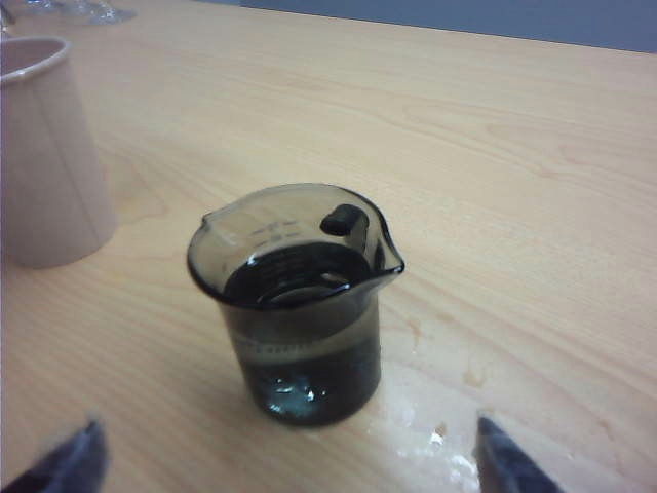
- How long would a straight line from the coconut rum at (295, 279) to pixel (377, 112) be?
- 8.7 inches.
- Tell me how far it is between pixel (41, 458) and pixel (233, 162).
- 7.8 inches.
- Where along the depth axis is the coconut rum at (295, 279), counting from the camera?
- 6.4 inches.
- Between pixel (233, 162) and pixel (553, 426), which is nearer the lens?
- Pixel (553, 426).
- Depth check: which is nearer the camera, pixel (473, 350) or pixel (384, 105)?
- Pixel (473, 350).
